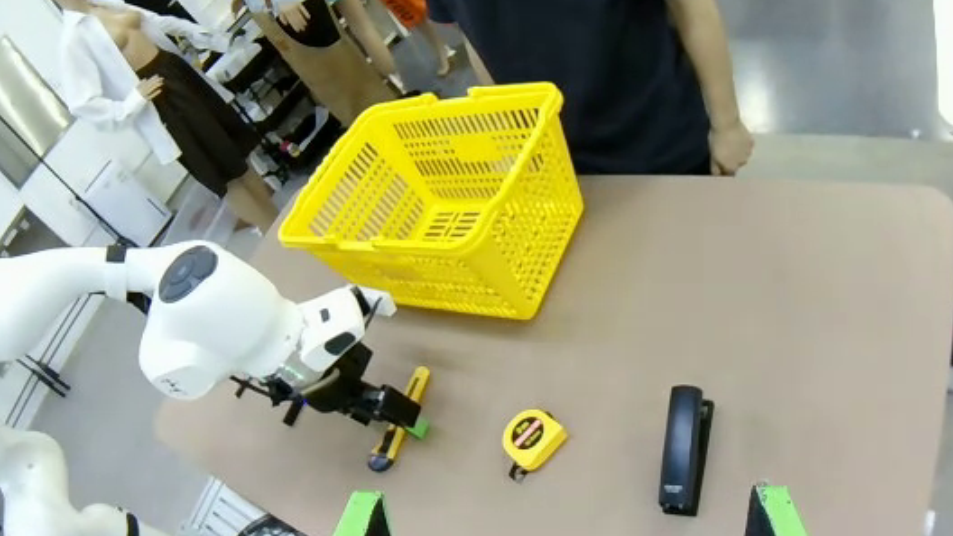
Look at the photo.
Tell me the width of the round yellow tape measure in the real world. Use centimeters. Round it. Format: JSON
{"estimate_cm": 6}
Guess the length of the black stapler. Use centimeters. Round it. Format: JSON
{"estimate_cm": 12}
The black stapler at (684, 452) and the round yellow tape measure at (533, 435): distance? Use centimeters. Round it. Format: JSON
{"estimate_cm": 18}
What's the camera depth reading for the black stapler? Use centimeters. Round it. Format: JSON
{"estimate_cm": 57}
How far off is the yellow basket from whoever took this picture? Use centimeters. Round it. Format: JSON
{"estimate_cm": 100}
